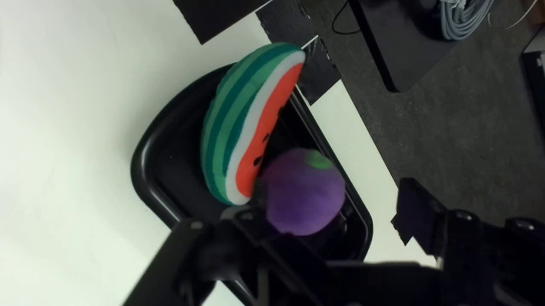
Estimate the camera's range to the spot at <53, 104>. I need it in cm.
About 21.5 centimetres.
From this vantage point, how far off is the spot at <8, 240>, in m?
0.212 metres.
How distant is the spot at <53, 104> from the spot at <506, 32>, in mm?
It's about 2534 millimetres.
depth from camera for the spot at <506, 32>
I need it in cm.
Around 200.1 centimetres.
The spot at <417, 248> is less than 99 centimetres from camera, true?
Yes
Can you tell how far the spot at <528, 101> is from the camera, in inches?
Approximately 88.6 inches.
